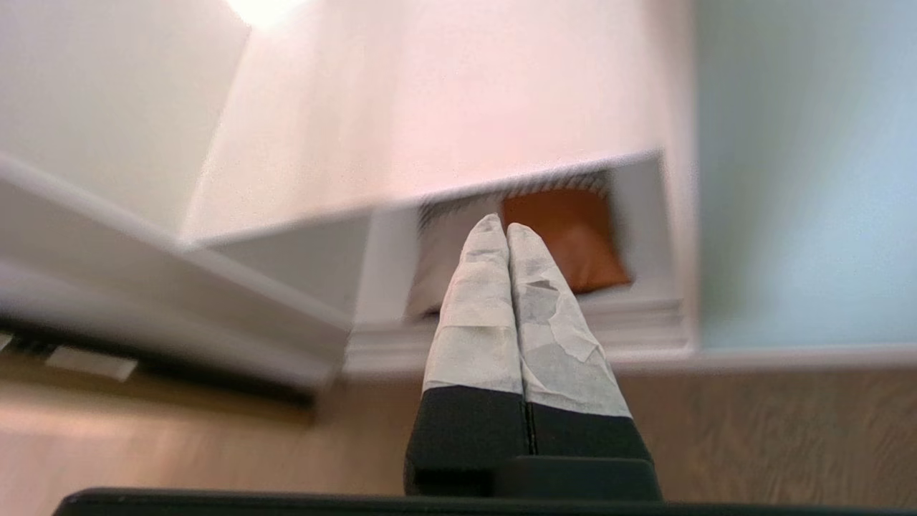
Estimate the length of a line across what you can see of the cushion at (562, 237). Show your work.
Physical size ≈ 20.4 cm
Edges: (549, 189), (579, 294)
Size in pixels = sqrt((579 - 549)^2 + (294 - 189)^2) = 109 px
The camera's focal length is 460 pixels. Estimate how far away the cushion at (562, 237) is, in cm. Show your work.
Depth = focal length * physical size / size in pixels = 460 * 20.4 / 109 = 86.1 cm
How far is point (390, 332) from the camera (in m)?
1.052
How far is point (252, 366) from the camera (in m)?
0.971
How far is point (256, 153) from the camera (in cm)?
71.6
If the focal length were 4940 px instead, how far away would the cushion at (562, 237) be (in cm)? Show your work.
Depth = focal length * physical size / size in pixels = 4940 * 20.4 / 109 = 924.6 cm
